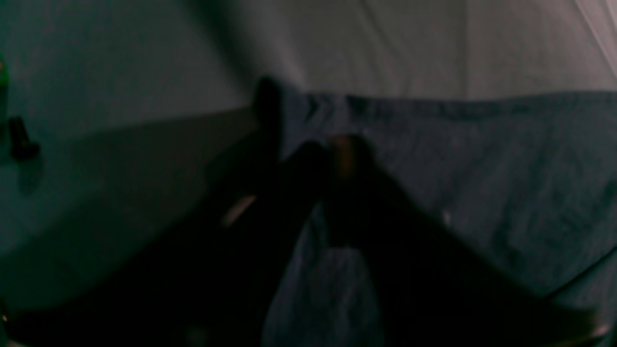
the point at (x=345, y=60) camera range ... 0.118 meters
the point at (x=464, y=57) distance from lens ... 0.141 meters
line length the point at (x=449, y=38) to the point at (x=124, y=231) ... 0.172 meters
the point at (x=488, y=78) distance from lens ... 0.146 meters
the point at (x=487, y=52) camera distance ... 0.146 meters
